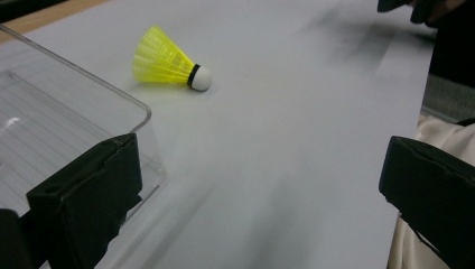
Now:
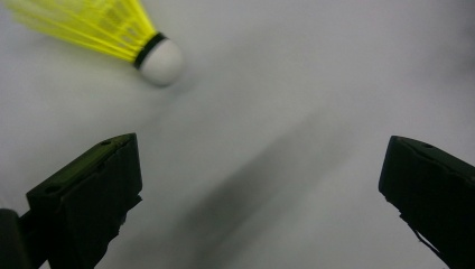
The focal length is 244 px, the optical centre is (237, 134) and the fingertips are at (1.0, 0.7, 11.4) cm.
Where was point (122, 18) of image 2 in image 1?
[179, 62]
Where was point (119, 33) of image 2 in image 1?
[179, 69]
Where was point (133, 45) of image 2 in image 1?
[186, 73]
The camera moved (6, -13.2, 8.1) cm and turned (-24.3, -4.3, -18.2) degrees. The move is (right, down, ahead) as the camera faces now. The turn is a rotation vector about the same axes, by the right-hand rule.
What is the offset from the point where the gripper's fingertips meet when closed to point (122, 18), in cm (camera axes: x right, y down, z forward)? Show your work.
In image 1: (179, 62)
Lens distortion: small
With the camera's turn undone = (179, 62) rotated by (24.3, 4.3, 18.2) degrees = (236, -90)
Disparity in x = 236 - 122 = 114 px
Pixels from centre = 236 - 237 = -1 px
Depth = (focal length × move right - pixels from centre × move ahead) / disparity = (244 × 6 - (-1) × 8.1) / 114 = (1464 - (-8.1)) / 114 = 1472.1 / 114 = 12.9 cm
Right of the camera = (x - centre x) × depth / focal length = (122 - 237) × 12.9 / 244 = -6.1 cm
Down from the camera = (y - centre y) × depth / focal length = (18 - 134) × 12.9 / 244 = -6.1 cm
Offset = (right, down, depth) - fingertips = (-6.1, -6.1, 12.9) - (1.0, 0.7, 11.4) = (-7.1, -6.8, 1.5) cm
If I closed now, would that point be between the fingertips? no
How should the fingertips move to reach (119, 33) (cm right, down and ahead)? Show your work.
In image 1: (179, 69)
Lens distortion: small
With the camera's turn undone = (179, 69) rotated by (24.3, 4.3, 18.2) degrees = (233, -79)
Disparity in x = 233 - 119 = 114 px
Pixels from centre = 233 - 237 = -4 px
Depth = (focal length × move right - pixels from centre × move ahead) / disparity = (244 × 6 - (-4) × 8.1) / 114 = (1464 - (-32.4)) / 114 = 1496.4 / 114 = 13.1 cm
Right of the camera = (x - centre x) × depth / focal length = (119 - 237) × 13.1 / 244 = -6.3 cm
Down from the camera = (y - centre y) × depth / focal length = (33 - 134) × 13.1 / 244 = -5.4 cm
Offset = (right, down, depth) - fingertips = (-6.3, -5.4, 13.1) - (1.0, 0.7, 11.4) = (-7.3, -6.1, 1.7) cm
If I closed now, would that point be between the fingertips? no
